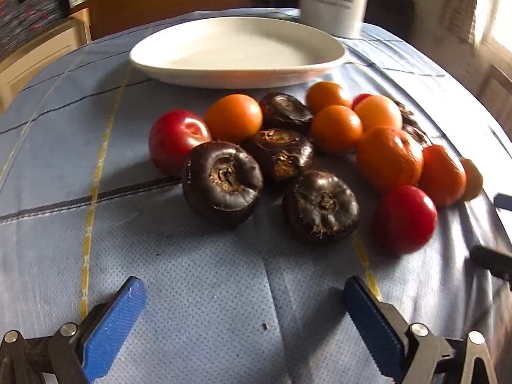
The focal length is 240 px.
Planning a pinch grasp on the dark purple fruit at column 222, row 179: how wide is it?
4.1 cm
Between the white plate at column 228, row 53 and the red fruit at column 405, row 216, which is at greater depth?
the white plate
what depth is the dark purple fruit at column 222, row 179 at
11.8 cm
